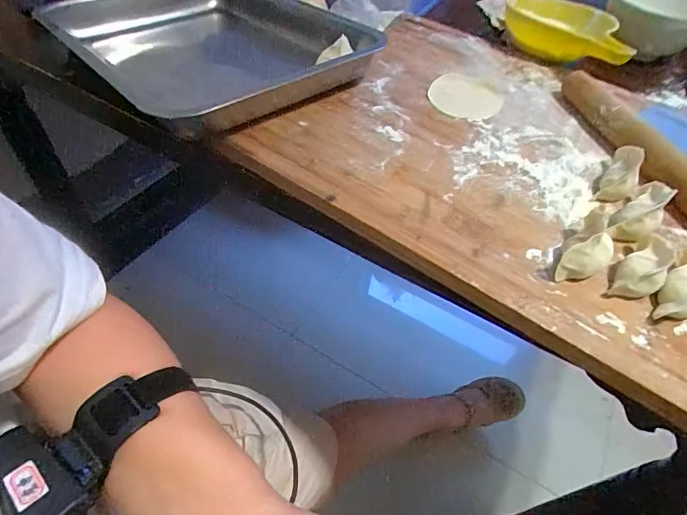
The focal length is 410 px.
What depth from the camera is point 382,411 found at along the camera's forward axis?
2.696ft

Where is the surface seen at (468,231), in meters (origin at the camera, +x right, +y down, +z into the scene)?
(0.099, -0.020, 0.323)

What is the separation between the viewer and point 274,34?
1.840 feet

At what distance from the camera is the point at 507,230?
326mm

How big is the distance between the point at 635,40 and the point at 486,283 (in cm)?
48.1

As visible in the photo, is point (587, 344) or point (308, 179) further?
point (308, 179)

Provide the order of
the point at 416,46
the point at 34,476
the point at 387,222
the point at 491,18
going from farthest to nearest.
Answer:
the point at 491,18 → the point at 416,46 → the point at 387,222 → the point at 34,476

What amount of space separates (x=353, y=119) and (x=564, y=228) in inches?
8.66

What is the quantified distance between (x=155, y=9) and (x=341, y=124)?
38.6 cm

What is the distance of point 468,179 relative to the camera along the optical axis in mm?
364

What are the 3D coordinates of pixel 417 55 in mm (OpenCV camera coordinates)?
(92, -250, 508)

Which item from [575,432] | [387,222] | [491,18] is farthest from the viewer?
[575,432]

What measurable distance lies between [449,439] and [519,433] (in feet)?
0.713

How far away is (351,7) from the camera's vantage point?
1.756ft

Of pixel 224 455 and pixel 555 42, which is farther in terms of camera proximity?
pixel 555 42

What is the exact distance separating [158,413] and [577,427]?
1.147m

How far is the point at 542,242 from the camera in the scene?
0.319 m

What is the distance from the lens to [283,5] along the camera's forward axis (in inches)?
22.62

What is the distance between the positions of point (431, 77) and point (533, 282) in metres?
0.291

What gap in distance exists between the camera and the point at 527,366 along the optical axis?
40.36 inches

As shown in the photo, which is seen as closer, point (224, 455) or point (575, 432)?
point (224, 455)

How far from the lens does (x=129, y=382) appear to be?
259mm

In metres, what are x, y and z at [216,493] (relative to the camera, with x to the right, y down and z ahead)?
(-0.071, 0.132, 0.229)
